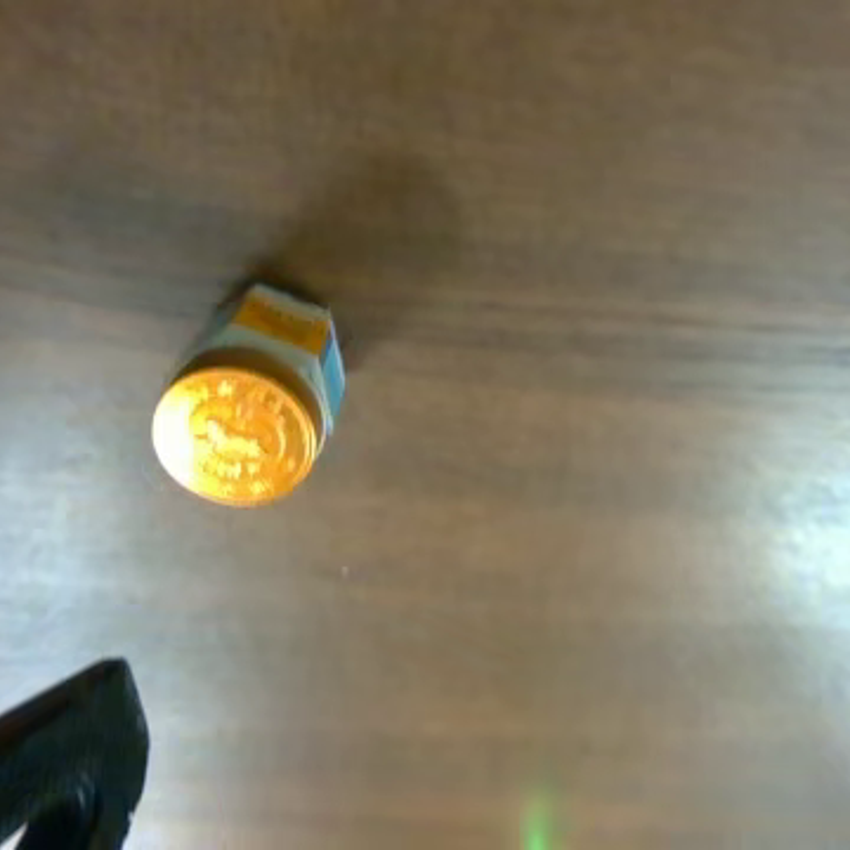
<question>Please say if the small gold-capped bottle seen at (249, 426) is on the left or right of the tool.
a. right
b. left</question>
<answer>b</answer>
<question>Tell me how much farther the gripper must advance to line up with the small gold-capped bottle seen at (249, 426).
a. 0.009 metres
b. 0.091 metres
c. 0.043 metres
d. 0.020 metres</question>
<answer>b</answer>
